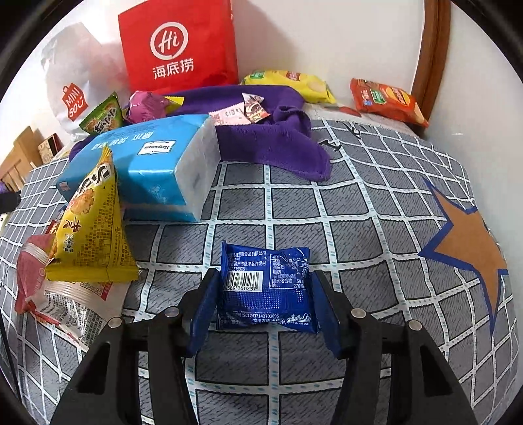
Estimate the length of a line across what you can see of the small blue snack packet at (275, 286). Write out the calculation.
True size: about 4.9 cm
Endpoints: (220, 285), (309, 288)
Apparent size = sqrt((309 - 220)^2 + (288 - 285)^2) = 89 px
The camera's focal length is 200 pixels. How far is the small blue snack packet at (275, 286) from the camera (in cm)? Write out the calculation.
Depth = focal length * true size / apparent size = 200 * 4.9 / 89 = 11.0 cm
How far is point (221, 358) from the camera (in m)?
0.086
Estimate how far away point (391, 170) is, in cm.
19.4
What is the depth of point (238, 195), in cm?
16.7
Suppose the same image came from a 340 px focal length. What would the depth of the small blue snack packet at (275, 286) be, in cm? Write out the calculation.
Depth = focal length * true size / apparent size = 340 * 4.9 / 89 = 18.7 cm
